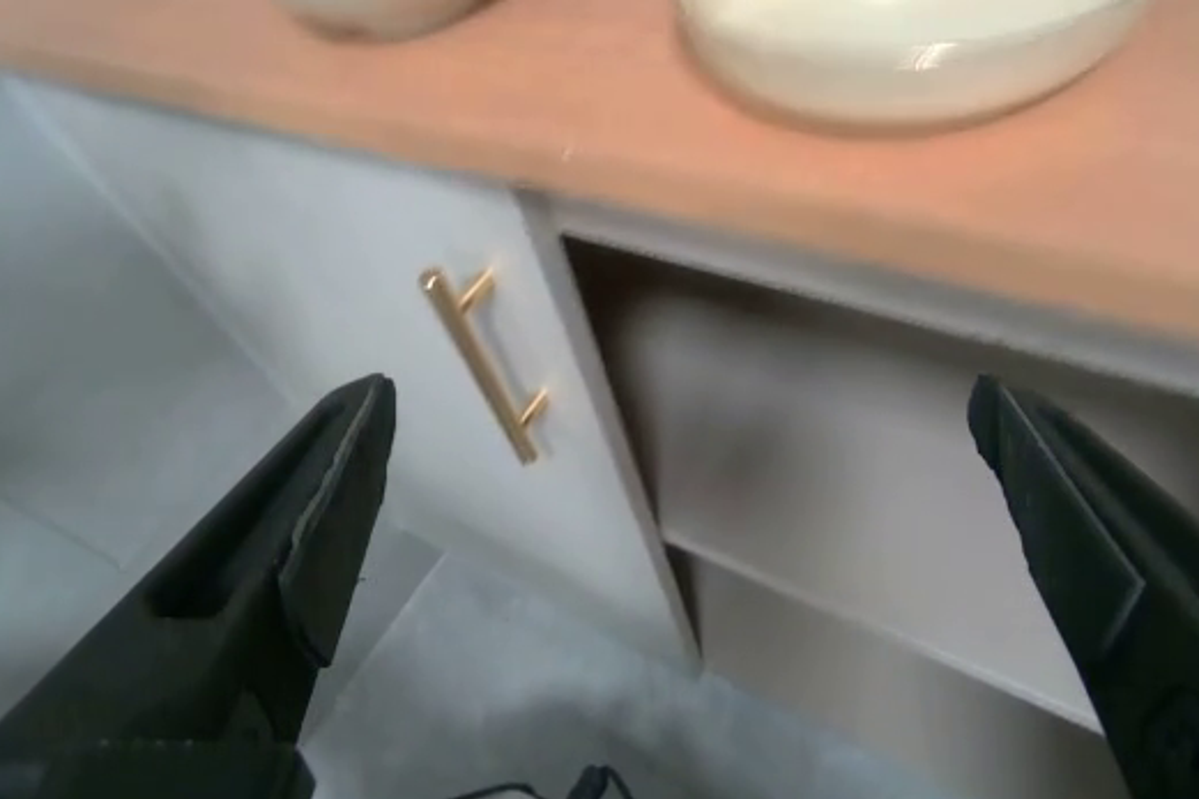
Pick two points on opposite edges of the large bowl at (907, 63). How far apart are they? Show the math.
Actual size ≈ 11.4 cm
Endpoints: (700, 63), (1096, 63)
Size in the image = 1096 - 700 = 396 px
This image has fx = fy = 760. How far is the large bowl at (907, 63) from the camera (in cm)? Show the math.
Distance = focal length · actual size / size in the image = 760 · 11.4 / 396 = 21.9 cm
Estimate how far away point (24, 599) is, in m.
0.61
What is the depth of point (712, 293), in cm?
67.2
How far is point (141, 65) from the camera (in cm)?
31.7
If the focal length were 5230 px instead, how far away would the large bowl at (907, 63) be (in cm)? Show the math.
Distance = focal length · actual size / size in the image = 5230 · 11.4 / 396 = 150.6 cm
